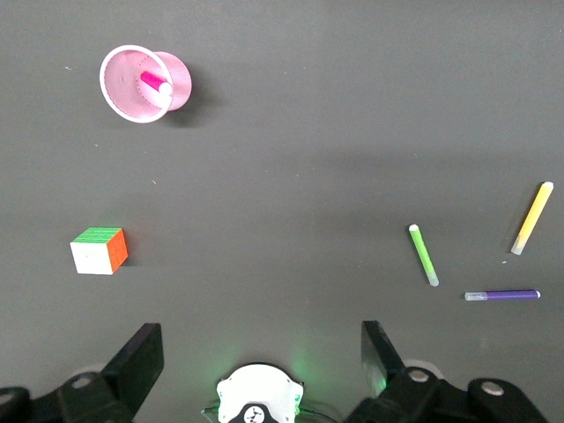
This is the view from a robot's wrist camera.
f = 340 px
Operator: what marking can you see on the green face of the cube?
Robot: it has lines dividing it into a grid of smaller squares.
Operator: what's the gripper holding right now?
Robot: nothing
Operator: How far is point (244, 187) from where the picture was taken? (in cm) Reply in plain English.
Robot: The camera is separated from point (244, 187) by 56.2 cm.
Operator: Between point (239, 192) and point (48, 345), how much farther out is the latter? (in cm) Reply in plain English.
Robot: The distance from the camera to point (48, 345) minus the distance to point (239, 192) comes out to 15.1 cm.
Operator: What depth does the camera see the pink cup seen at (168, 102) at? (in cm) Reply in plain English.
Robot: Relative to the camera, the pink cup seen at (168, 102) sits at a depth of 42.5 cm.
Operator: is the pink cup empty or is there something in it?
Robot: it's not empty, there's a pink marker inside it.
